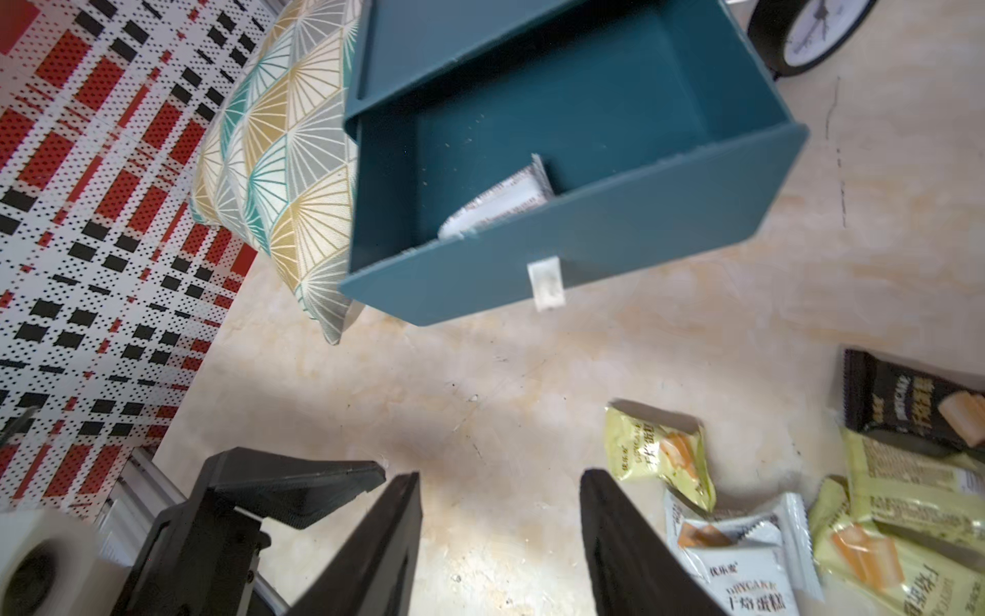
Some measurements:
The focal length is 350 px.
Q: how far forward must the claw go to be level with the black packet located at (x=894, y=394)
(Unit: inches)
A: 4.4 inches
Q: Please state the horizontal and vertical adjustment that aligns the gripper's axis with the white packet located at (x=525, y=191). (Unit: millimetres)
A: right by 14 millimetres, up by 56 millimetres
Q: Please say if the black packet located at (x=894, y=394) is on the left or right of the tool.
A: right
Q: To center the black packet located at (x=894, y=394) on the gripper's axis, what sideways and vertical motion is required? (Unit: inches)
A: right by 10.0 inches, down by 2.3 inches
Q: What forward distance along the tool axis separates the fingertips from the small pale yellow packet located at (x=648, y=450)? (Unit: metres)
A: 0.121 metres
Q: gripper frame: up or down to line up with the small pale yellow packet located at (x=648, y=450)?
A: down
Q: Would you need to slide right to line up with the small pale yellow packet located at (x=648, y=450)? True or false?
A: true
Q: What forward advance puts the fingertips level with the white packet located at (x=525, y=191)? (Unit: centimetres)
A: 12.6 centimetres
